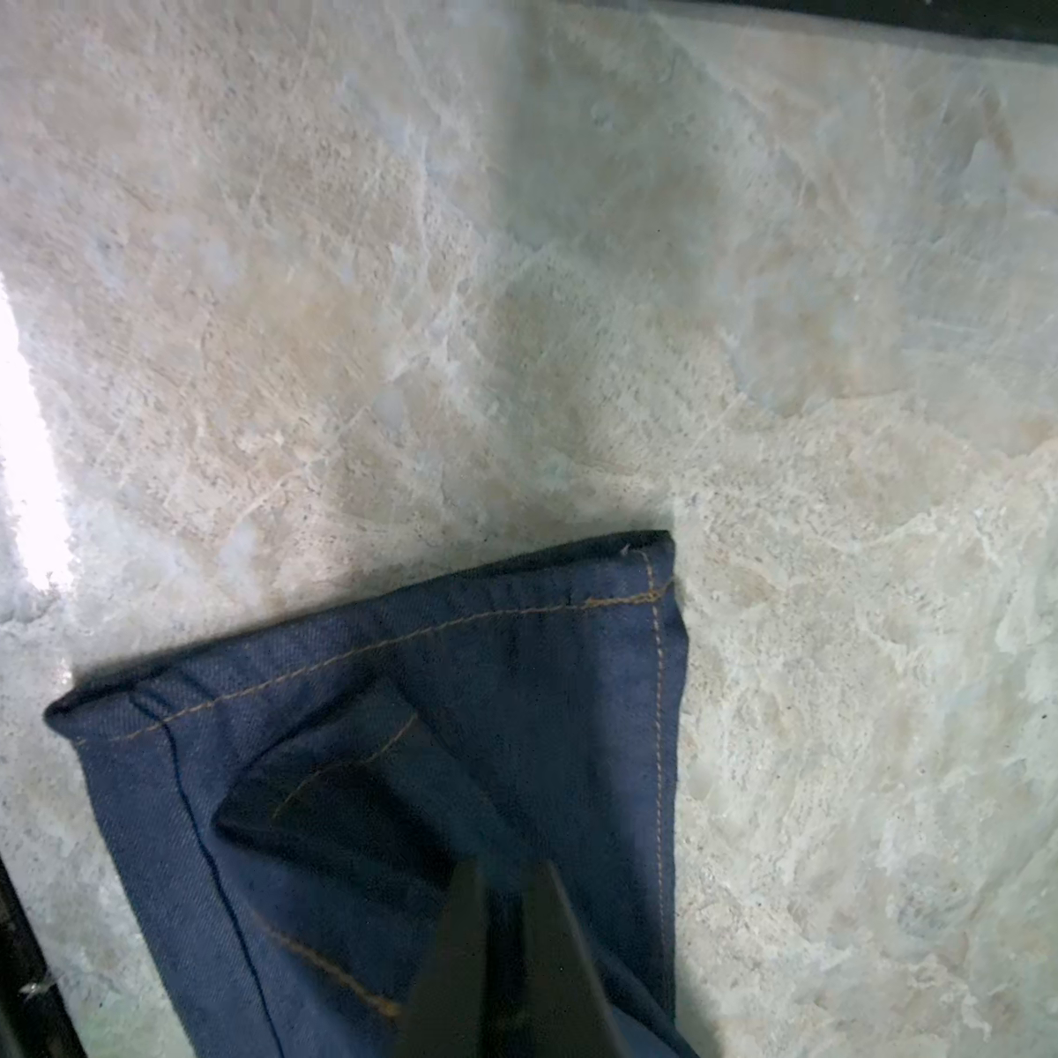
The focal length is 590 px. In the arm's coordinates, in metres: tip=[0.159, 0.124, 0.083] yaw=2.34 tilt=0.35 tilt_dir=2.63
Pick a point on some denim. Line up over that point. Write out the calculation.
Denim: at (410, 733)
Going straight down, the gripper lands at: (408, 647)
Offset right in the image ≈ -0.002 m
Offset up in the image ≈ -0.022 m
Image right, in the arm's axes = (cos(yaw), sin(yaw)) = (cos(2.34), sin(2.34)) = (-0.696, 0.718)
Image up, in the arm's axes = (-sin(yaw), cos(yaw)) = (-0.718, -0.696)
Move = offset right × image right + offset up × image up = -0.002 × (-0.696, 0.718) + (-0.022) × (-0.718, -0.696) = (0.017, 0.014) m
Target = tip + move = (0.159, 0.124) + (0.017, 0.014) = (0.176, 0.138) m
Length of the move = √(0.017² + 0.014²) = 0.022 m
Lined up before moving (within 0.02 m)? 0.022 ≥ 0.02, so no
